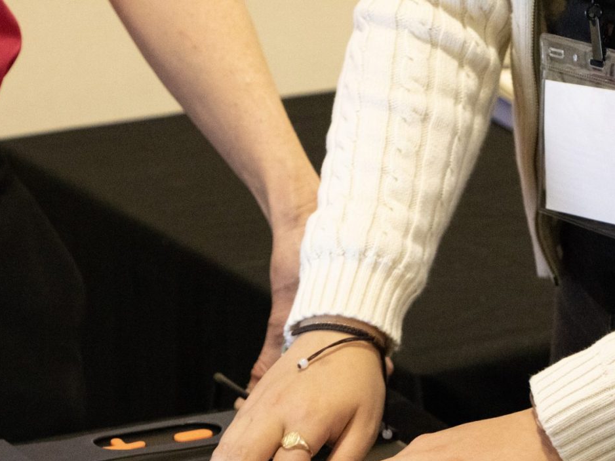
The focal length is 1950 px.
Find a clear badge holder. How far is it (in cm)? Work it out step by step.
Location: (595, 138)
Edge pixels: (584, 42), (605, 234)
Span in the image = sqrt((605 - 584)^2 + (234 - 42)^2) = 193 px
Real span: about 12.5 cm
Distance = focal length * real span / span in the image = 1950 * 12.5 / 193 = 126.3 cm
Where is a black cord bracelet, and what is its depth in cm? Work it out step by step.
Location: (345, 340)
Edge pixels: (290, 332), (385, 349)
Span in the image = sqrt((385 - 290)^2 + (349 - 332)^2) = 97 px
Real span: about 6.4 cm
Distance = focal length * real span / span in the image = 1950 * 6.4 / 97 = 128.7 cm
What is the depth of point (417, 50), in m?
1.31
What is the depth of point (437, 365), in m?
1.58
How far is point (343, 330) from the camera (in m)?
1.28
